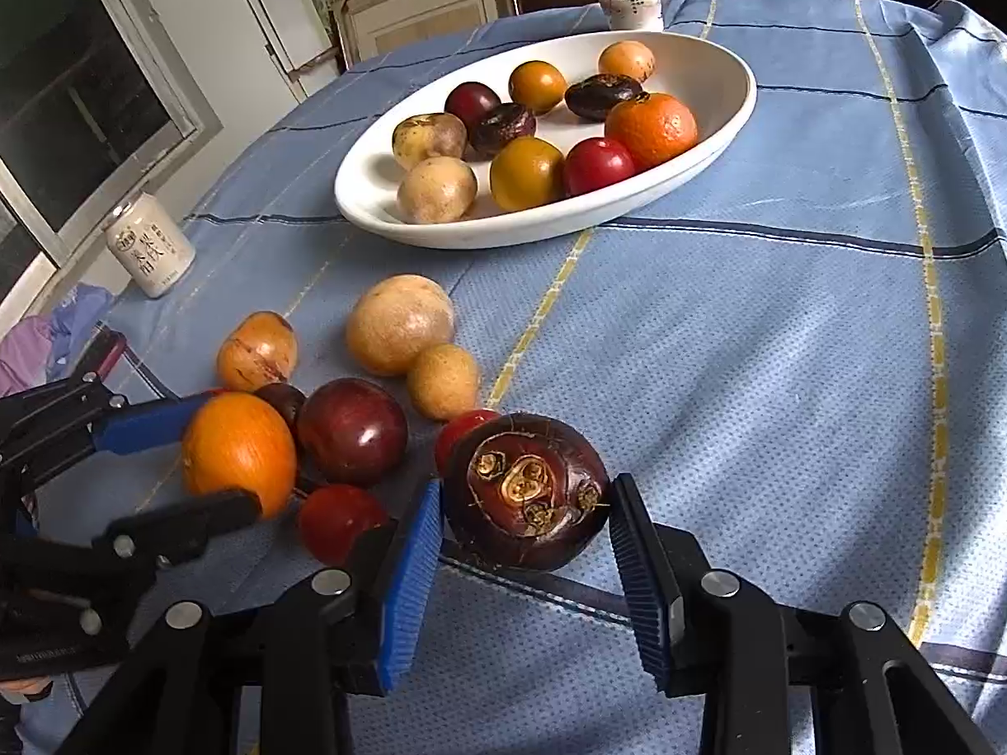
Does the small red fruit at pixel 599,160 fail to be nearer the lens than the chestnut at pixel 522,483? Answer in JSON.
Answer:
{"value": "yes"}
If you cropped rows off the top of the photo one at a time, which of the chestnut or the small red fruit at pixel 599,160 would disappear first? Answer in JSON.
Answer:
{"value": "the small red fruit"}
